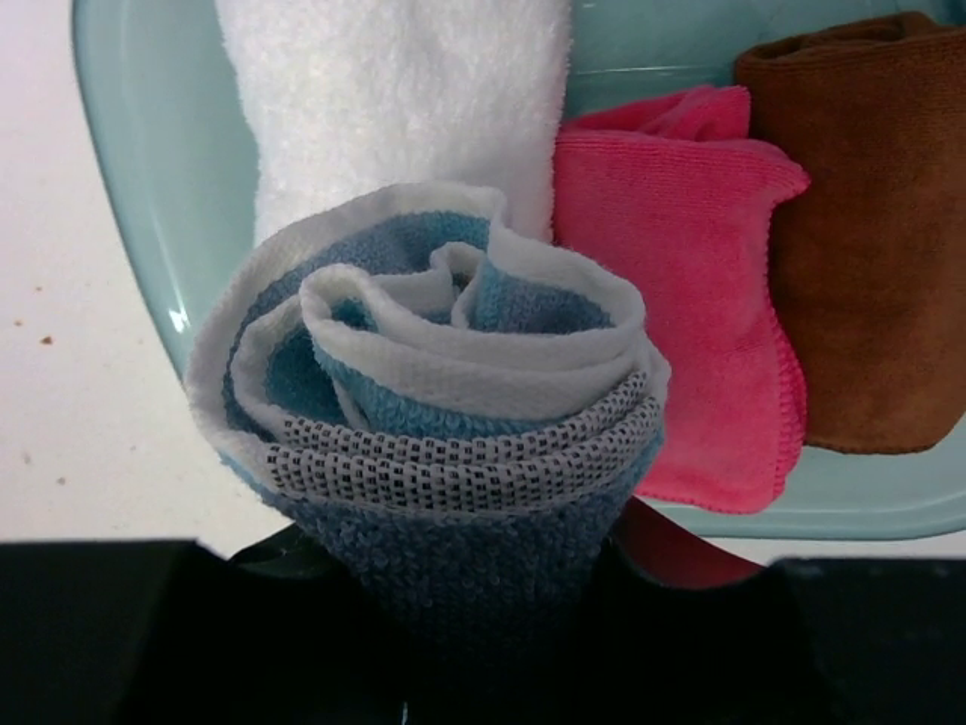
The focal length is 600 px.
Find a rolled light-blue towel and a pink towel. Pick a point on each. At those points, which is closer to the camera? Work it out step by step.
Rolled light-blue towel: pixel (438, 408), depth ≈ 7.5 cm
Pink towel: pixel (687, 302), depth ≈ 20.0 cm
Compare the depths: 7.5 < 20.0
Closer to the camera: rolled light-blue towel
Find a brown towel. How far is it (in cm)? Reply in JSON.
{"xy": [861, 227], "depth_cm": 19.2}
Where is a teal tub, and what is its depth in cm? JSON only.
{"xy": [121, 182], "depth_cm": 21.5}
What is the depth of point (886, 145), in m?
0.177
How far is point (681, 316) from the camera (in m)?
0.202
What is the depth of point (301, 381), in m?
0.089
